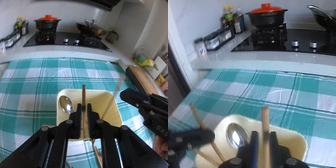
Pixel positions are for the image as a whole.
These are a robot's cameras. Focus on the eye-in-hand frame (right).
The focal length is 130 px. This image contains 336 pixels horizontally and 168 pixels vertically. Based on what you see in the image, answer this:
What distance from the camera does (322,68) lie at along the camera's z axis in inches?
18.51

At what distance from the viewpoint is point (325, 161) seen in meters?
0.237

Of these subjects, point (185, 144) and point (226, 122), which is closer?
point (185, 144)

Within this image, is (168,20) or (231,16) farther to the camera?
(231,16)

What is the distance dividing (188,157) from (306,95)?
42.4 cm

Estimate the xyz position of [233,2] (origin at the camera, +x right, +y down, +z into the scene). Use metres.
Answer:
(-0.166, -0.704, 0.989)

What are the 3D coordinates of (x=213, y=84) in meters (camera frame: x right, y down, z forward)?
(-0.176, -0.001, 0.596)

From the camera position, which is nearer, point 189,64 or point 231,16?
point 189,64

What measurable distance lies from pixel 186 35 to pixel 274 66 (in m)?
0.545

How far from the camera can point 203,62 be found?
0.716 meters

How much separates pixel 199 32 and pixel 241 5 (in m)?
0.455

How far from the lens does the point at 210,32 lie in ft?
2.880

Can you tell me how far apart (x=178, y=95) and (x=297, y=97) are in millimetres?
905

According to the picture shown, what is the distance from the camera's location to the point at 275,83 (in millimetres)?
507

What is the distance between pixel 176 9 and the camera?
0.579 meters

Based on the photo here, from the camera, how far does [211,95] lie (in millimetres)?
531

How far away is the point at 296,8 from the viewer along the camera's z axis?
0.852 metres
